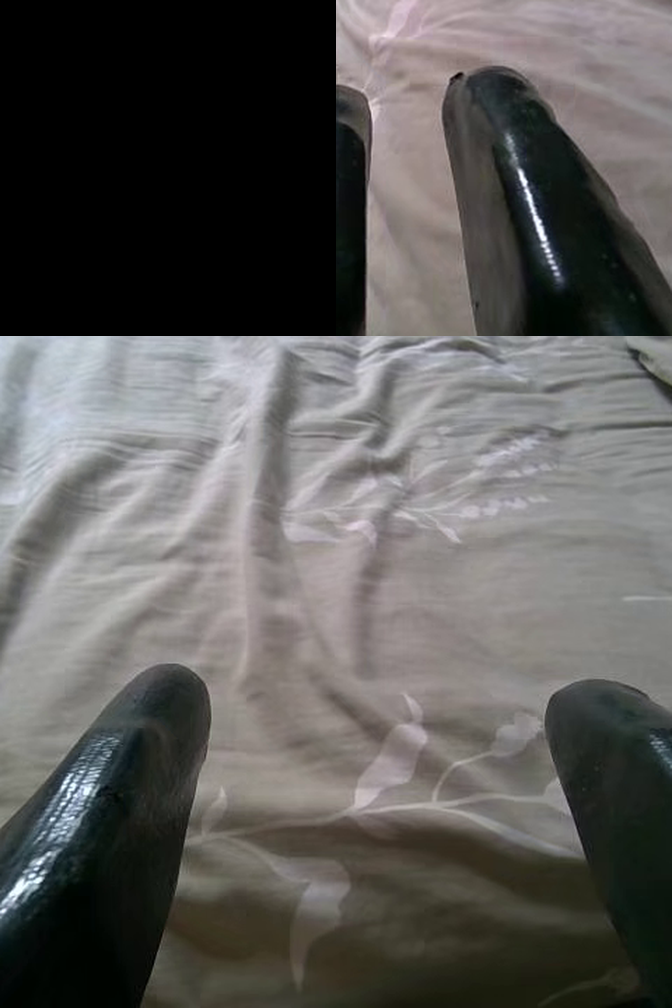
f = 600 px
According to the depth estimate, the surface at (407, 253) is 25.8 centimeters from the camera.
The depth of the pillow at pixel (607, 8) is 32.6 centimeters.
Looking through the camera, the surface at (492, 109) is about 8.3 centimeters away.
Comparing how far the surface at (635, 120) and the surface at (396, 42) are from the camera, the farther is the surface at (396, 42).
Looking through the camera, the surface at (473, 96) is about 9.0 centimeters away.
